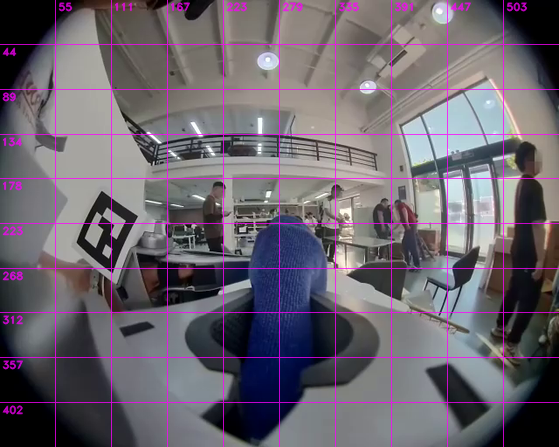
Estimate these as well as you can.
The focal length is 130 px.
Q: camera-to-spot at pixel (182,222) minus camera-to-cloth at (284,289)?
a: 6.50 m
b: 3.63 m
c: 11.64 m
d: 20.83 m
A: a
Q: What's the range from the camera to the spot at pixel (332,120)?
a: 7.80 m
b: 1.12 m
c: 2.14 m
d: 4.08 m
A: d
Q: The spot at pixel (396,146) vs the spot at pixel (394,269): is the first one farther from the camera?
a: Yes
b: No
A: a
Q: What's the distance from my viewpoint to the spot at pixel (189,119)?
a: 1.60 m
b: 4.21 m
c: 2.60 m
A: b
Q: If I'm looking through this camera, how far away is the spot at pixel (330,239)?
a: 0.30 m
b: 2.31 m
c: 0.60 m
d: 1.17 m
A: b
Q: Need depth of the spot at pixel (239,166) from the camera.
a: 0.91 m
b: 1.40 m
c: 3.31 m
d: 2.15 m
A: c
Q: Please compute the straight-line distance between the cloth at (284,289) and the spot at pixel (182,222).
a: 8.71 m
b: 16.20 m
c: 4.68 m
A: a
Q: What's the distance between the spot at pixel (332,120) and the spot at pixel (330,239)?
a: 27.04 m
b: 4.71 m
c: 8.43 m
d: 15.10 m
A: b
